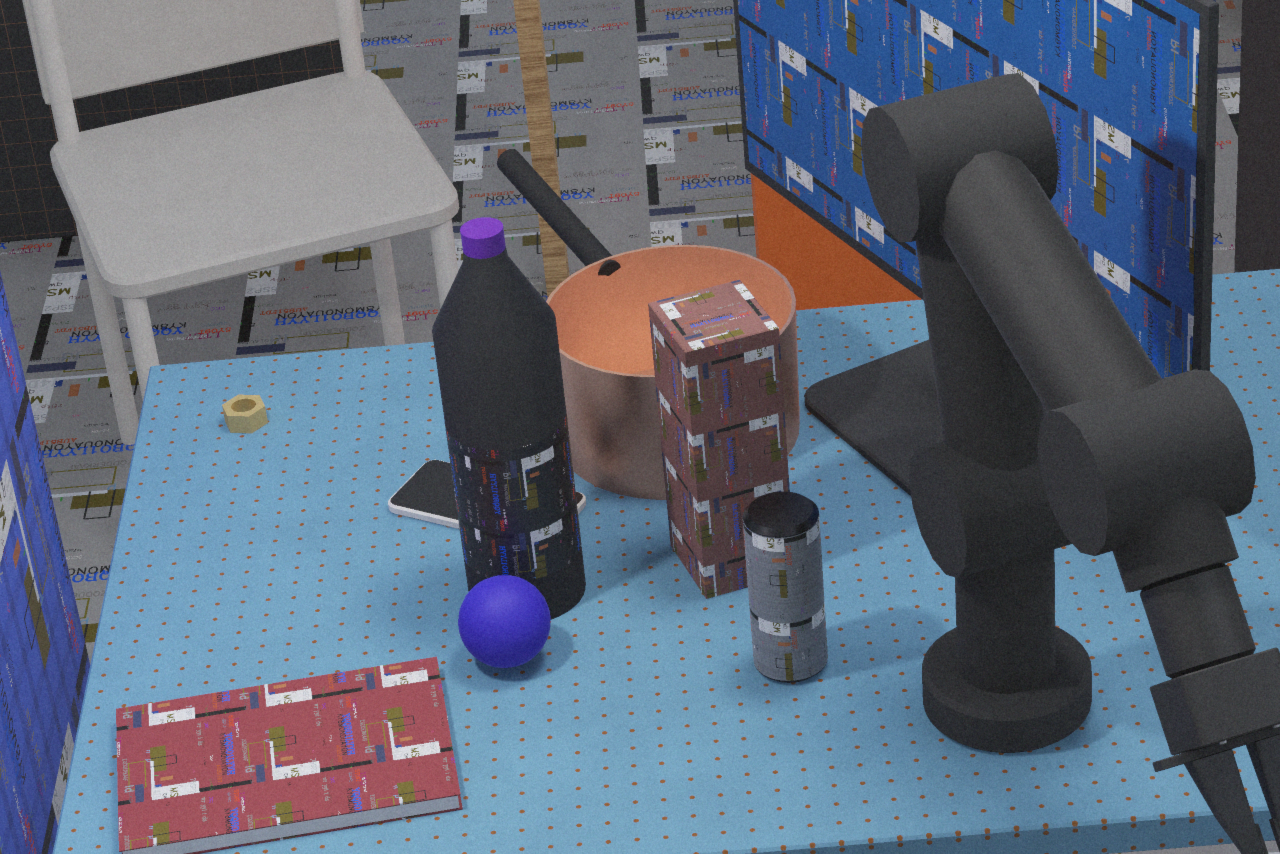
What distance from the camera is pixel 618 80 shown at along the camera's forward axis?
4.89 m

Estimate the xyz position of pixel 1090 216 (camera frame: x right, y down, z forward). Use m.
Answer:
(0.315, -0.147, 2.107)

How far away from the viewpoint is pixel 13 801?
7.939 feet

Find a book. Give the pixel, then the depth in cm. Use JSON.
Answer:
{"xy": [285, 760], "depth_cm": 209.0}

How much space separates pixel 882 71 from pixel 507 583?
0.50m

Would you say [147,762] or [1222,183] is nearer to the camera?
[147,762]

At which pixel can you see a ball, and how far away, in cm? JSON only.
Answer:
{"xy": [504, 621], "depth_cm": 213.8}

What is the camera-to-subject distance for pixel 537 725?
212.2cm

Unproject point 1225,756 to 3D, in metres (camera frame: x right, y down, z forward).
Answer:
(0.338, 0.190, 1.742)

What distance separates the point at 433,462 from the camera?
2399 mm

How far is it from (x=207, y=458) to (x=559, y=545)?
1.274ft

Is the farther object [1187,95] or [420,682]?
[420,682]

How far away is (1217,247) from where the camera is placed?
429.5 centimetres

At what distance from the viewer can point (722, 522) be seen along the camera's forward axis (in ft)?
7.21

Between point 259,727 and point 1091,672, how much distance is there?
58.2 cm

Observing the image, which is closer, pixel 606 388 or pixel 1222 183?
pixel 606 388

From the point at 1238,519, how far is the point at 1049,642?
28.3cm

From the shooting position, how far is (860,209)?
94.85 inches

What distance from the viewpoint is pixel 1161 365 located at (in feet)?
6.85
